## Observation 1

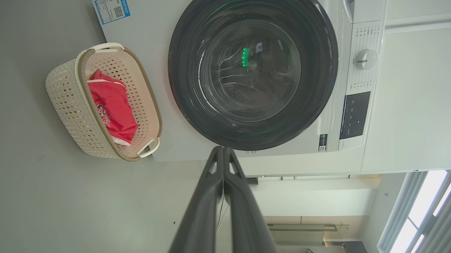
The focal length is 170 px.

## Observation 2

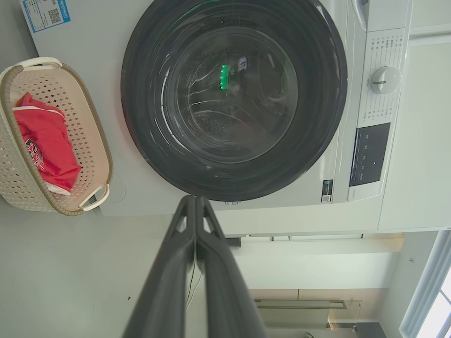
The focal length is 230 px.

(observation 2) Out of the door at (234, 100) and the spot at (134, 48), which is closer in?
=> spot at (134, 48)
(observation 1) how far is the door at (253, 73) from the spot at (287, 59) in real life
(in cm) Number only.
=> 9.8
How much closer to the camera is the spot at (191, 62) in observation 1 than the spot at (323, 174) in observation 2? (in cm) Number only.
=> 12.8
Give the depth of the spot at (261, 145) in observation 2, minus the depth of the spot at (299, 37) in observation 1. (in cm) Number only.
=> 11.5
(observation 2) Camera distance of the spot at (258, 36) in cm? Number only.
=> 44.0
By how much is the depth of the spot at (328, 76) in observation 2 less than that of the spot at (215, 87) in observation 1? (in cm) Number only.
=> 7.0
